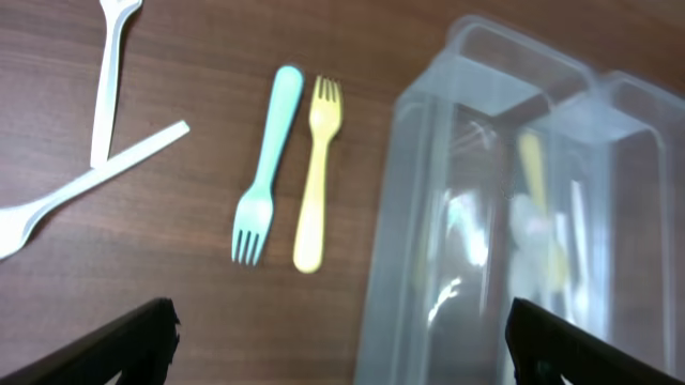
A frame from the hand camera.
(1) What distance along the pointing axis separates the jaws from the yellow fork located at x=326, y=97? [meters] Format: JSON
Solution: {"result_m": 0.226}
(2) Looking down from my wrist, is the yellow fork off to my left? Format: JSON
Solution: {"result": true}
